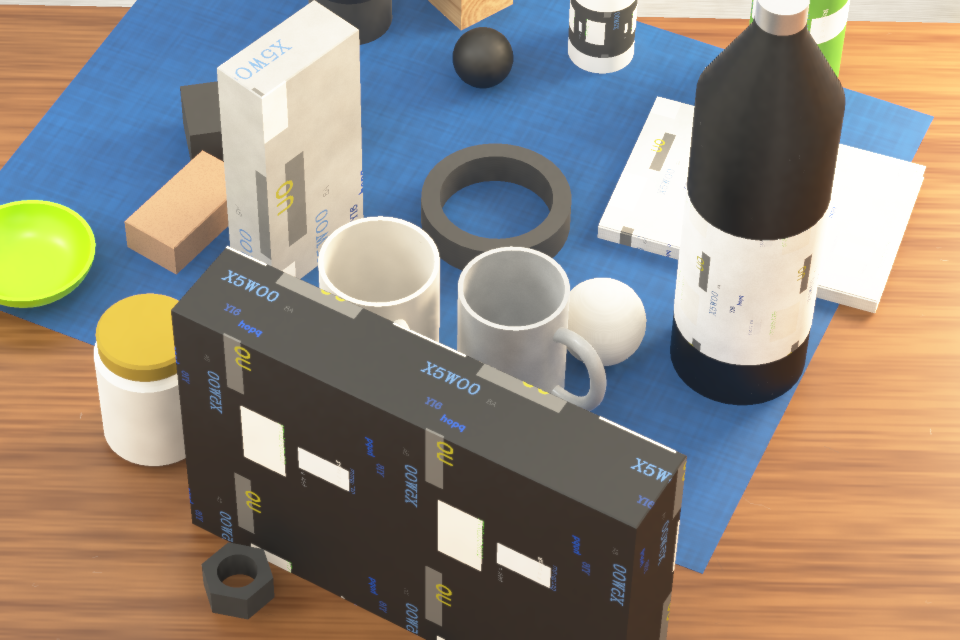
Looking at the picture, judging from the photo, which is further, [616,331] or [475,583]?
[616,331]

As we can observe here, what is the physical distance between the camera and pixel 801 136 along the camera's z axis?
1.644m

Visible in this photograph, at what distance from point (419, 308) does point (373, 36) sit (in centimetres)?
34.5

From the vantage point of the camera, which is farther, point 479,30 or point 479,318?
point 479,30

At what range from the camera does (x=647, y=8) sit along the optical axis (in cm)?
303.8

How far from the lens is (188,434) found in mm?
1682

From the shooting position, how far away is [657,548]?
5.125ft

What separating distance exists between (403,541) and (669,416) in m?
0.250

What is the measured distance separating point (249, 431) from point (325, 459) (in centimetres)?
5.3

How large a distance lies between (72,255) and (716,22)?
0.502 m

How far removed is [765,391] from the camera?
5.948ft

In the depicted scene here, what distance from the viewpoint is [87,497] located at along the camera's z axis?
1.764 meters

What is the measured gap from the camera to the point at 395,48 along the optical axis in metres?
2.031

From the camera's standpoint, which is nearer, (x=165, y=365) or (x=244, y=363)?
(x=244, y=363)

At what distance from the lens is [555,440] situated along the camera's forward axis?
154.3 centimetres

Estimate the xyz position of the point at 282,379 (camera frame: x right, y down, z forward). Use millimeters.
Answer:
(-110, 33, 1588)

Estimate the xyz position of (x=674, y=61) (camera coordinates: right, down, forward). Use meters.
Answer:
(0.138, -0.184, 2.027)
